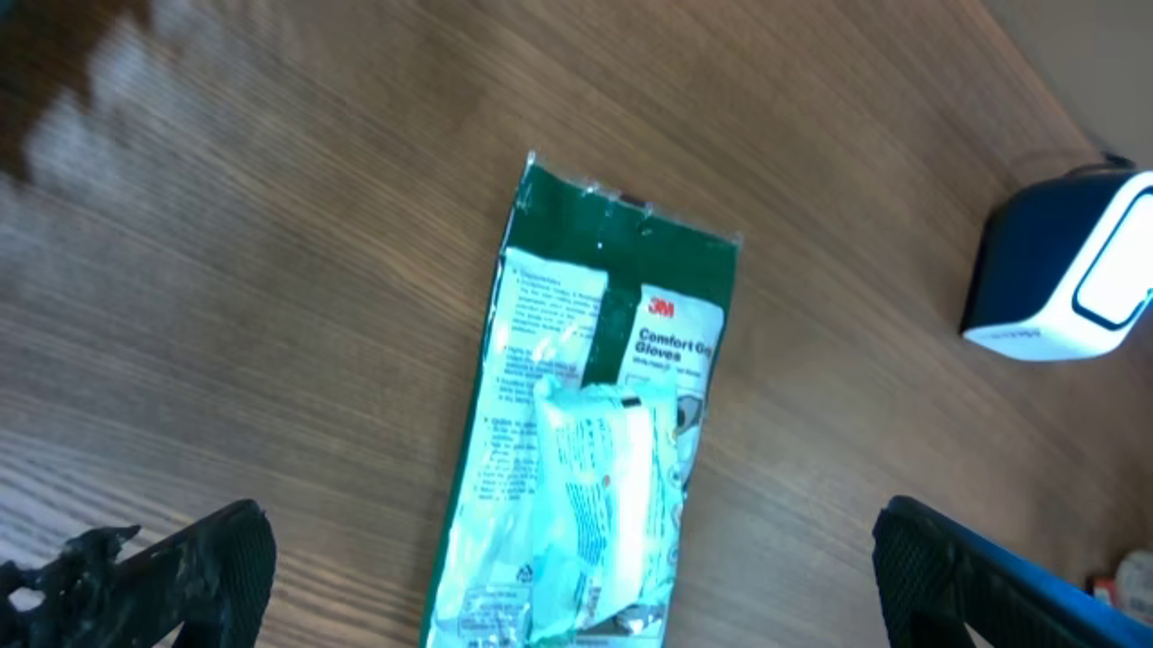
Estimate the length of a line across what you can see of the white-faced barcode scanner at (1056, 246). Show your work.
True size ≈ 12.2 cm
Opposite edges: (1056, 179), (1056, 359)
Size in pixels = 359 − 179 = 180 px
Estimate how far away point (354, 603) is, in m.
0.259
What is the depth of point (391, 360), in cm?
26.2
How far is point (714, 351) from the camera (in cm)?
31.9
